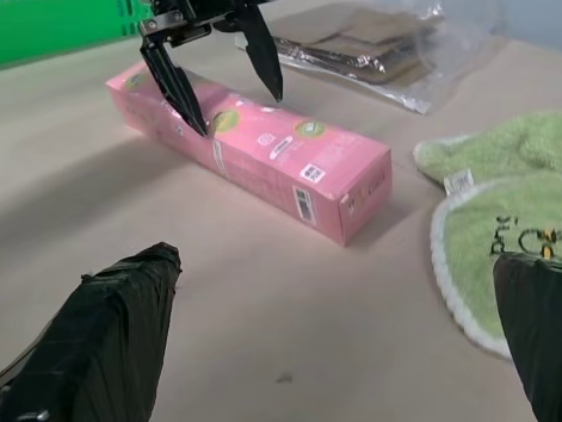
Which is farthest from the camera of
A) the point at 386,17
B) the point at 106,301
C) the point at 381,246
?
the point at 386,17

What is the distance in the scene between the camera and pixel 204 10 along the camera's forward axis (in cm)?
34.7

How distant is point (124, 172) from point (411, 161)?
0.802ft

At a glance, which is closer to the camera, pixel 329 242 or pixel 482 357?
pixel 482 357

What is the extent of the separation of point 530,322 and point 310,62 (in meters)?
0.50

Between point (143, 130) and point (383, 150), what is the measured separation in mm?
238

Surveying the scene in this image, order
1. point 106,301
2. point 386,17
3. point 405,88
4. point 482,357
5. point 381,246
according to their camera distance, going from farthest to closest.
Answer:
point 386,17 → point 405,88 → point 381,246 → point 482,357 → point 106,301

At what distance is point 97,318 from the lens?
6.7 cm

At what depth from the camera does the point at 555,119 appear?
35.4 cm

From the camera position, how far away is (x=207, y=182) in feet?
1.27

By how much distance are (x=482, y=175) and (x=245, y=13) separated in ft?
0.74

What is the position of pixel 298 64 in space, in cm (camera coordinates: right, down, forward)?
(2.1, -17.0, 55.2)

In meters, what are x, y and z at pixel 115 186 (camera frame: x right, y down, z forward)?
(-0.135, -0.020, 0.385)

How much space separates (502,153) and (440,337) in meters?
0.17

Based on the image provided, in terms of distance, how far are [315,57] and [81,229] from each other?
33.1 centimetres

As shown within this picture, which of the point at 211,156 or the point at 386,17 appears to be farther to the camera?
the point at 386,17

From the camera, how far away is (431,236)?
1.026 feet

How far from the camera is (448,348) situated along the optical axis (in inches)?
10.10

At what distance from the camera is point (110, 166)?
408mm

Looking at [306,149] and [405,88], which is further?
[405,88]

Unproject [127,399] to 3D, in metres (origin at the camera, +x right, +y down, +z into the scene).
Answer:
(-0.024, 0.029, 0.071)

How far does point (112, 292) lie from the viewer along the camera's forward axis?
2.89 inches

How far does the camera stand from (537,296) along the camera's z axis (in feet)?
0.27
